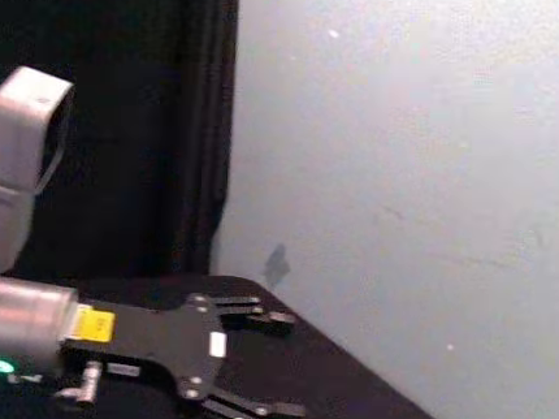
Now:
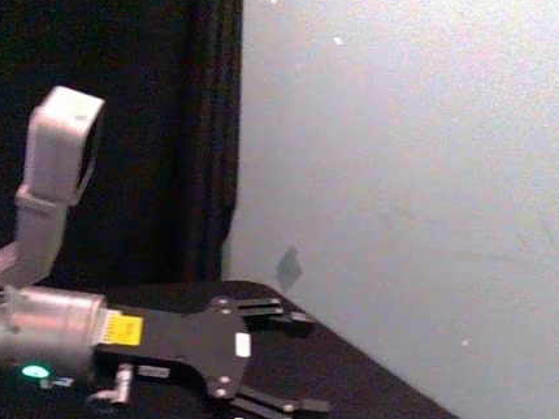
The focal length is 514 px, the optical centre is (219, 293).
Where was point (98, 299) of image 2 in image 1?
[68, 293]
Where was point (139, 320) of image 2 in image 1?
[111, 316]
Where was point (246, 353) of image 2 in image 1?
[220, 353]
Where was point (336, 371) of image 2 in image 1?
[320, 372]
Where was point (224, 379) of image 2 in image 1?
[195, 380]
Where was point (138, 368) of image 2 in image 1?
[107, 366]
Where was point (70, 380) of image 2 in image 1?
[39, 376]
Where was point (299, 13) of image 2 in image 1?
[296, 6]
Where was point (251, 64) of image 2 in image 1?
[246, 56]
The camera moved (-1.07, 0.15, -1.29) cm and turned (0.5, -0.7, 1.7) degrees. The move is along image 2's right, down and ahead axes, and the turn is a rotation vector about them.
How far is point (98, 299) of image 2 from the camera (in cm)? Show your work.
In image 1: (68, 293)
Lens distortion: small
Corrected for the turn = (68, 293) rotated by (-0.5, 0.7, -1.7) degrees = (75, 302)
Disparity in x = 75 − 98 = -23 px
Pixels from centre = 75 − 219 = -144 px
Depth = (focal length × move right − pixels from centre × move ahead) ÷ disparity = (514 × (-1.07) − (-144) × (-1.29)) ÷ (-23) = (-549.98 − 185.76) ÷ (-23) = -735.74 ÷ (-23) = 32.0 cm
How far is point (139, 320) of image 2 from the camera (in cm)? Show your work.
In image 1: (111, 316)
Lens distortion: small
Corrected for the turn = (111, 316) rotated by (-0.5, 0.7, -1.7) degrees = (118, 324)
Disparity in x = 118 − 139 = -21 px
Pixels from centre = 118 − 219 = -101 px
Depth = (focal length × move right − pixels from centre × move ahead) ÷ disparity = (514 × (-1.07) − (-101) × (-1.29)) ÷ (-21) = (-549.98 − 130.29) ÷ (-21) = -680.27 ÷ (-21) = 32.4 cm
